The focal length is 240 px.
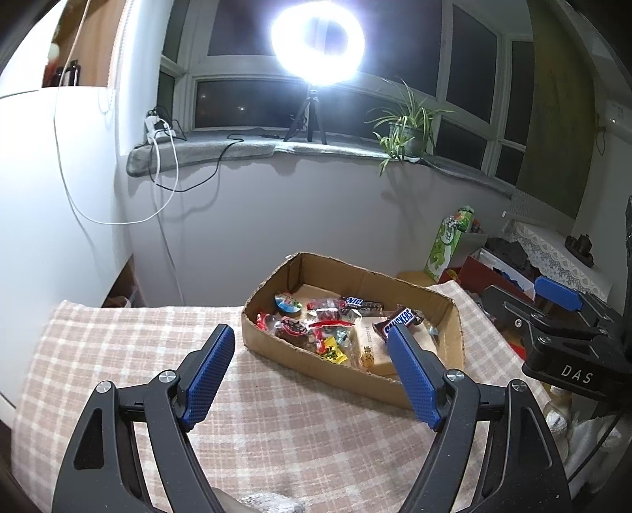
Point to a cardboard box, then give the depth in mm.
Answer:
(276, 353), 255 mm

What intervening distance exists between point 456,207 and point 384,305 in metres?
0.719

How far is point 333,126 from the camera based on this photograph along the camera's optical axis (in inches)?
49.73

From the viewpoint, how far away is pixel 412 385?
83 millimetres

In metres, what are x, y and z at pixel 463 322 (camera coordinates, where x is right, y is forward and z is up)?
(0.271, 0.365, -0.106)

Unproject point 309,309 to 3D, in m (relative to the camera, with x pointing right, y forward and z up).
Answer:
(-0.003, 0.343, -0.066)

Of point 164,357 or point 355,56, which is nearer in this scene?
point 164,357

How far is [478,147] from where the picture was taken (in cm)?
150.2

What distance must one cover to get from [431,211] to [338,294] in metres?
0.630

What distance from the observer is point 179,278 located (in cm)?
72.3

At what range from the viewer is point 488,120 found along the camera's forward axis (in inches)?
53.04

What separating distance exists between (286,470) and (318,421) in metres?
0.068

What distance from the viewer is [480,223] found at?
903mm

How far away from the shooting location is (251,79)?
40.36 inches

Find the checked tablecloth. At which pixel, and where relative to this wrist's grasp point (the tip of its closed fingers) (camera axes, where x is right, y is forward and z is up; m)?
[276, 425], offset (-0.036, 0.078, -0.134)

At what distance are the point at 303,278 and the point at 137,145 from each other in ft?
2.294

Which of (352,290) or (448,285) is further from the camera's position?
(448,285)

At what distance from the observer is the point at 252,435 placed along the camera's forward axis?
195 mm

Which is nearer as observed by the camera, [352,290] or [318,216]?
[352,290]
